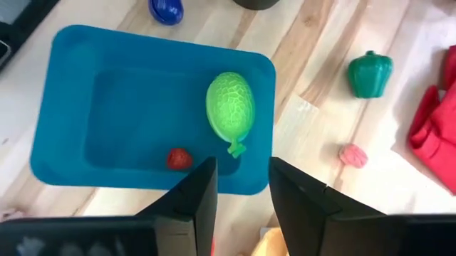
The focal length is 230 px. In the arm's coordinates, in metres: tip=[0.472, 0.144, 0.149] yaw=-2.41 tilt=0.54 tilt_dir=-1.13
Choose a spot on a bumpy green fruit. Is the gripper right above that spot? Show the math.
Bumpy green fruit: at (231, 107)
Going straight down, the gripper lands at: (212, 165)
Offset right in the image ~ 0.011 m
Offset up in the image ~ 0.054 m
Image right, in the arm's axes = (cos(yaw), sin(yaw)) = (cos(-2.41), sin(-2.41)) = (-0.744, -0.668)
Image up, in the arm's axes = (-sin(yaw), cos(yaw)) = (0.668, -0.744)
Move = offset right * image right + offset up * image up = 0.011 * (-0.744, -0.668) + 0.054 * (0.668, -0.744) = (0.028, -0.048) m
Goal = tip + move = (0.472, 0.144) + (0.028, -0.048) = (0.500, 0.096) m
Distance to move = sqrt(0.028**2 + (-0.048)**2) = 0.056 m
Lined up (within 0.02 m)? 0.056 >= 0.02, so no
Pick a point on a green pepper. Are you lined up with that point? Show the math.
Green pepper: at (370, 75)
Going straight down, the gripper lands at: (212, 165)
Offset right in the image ~ 0.179 m
Offset up in the image ~ 0.104 m
Image right, in the arm's axes = (cos(yaw), sin(yaw)) = (cos(-2.41), sin(-2.41)) = (-0.744, -0.668)
Image up, in the arm's axes = (-sin(yaw), cos(yaw)) = (0.668, -0.744)
Move = offset right * image right + offset up * image up = 0.179 * (-0.744, -0.668) + 0.104 * (0.668, -0.744) = (-0.064, -0.197) m
Goal = tip + move = (0.472, 0.144) + (-0.064, -0.197) = (0.408, -0.053) m
Distance to move = sqrt((-0.064)**2 + (-0.197)**2) = 0.207 m
Lined up (within 0.02 m)? 0.207 >= 0.02, so no
